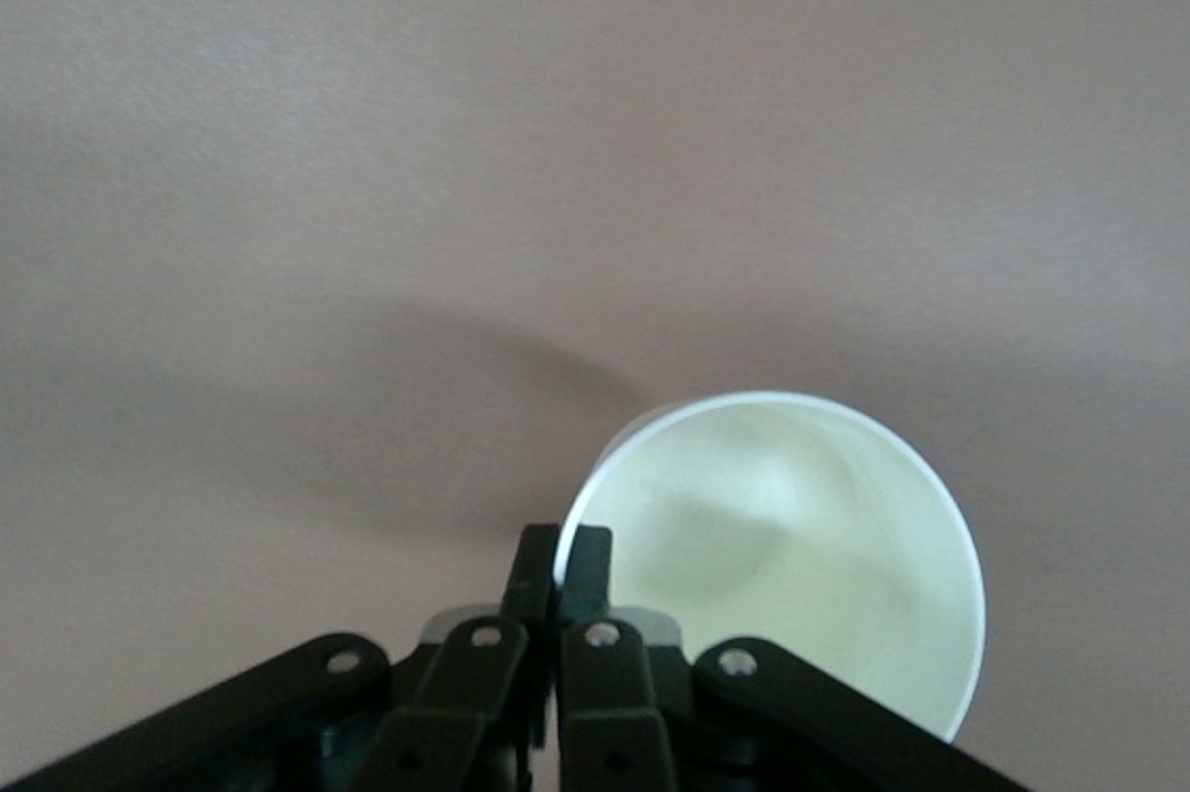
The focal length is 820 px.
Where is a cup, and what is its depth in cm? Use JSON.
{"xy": [770, 516], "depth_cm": 21.1}
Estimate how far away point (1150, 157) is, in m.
0.272
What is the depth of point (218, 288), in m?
0.253
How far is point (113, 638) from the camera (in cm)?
26.0
